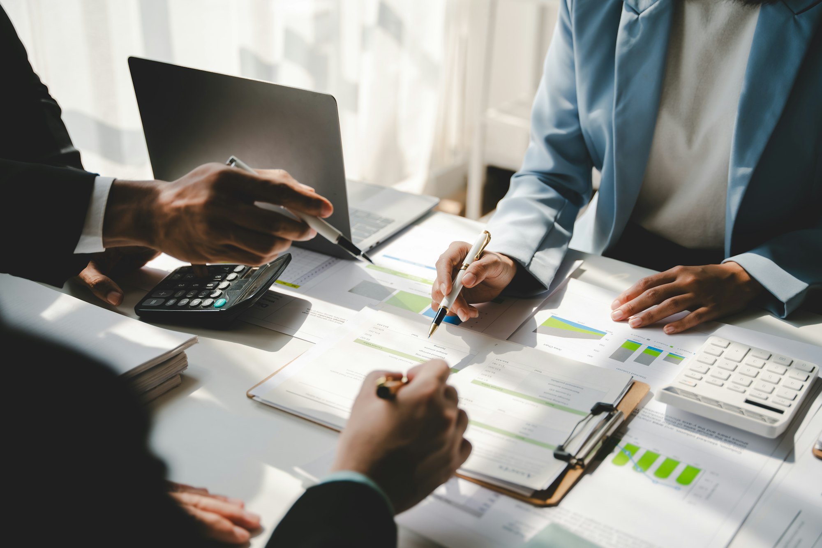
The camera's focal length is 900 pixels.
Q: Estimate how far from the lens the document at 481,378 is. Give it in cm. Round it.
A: 73 cm.
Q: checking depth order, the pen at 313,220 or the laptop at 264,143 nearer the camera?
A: The pen.
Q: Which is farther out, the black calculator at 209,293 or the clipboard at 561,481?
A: The black calculator.
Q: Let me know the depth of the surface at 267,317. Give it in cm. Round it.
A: 84 cm.
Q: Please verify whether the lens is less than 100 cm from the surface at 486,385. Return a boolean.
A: True
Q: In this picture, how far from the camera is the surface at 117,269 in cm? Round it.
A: 90 cm.
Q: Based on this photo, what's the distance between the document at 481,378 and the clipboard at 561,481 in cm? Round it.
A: 12 cm.
